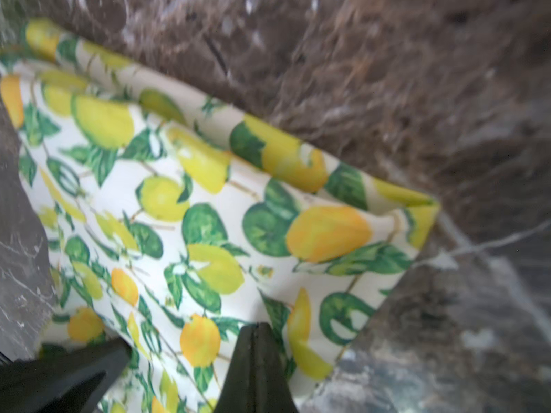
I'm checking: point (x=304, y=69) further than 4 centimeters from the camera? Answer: yes
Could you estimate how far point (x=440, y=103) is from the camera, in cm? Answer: approx. 6.6 centimeters
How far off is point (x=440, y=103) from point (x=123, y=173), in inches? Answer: approx. 4.5 inches
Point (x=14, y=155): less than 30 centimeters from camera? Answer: yes
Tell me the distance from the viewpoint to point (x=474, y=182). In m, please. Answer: approx. 0.068 meters
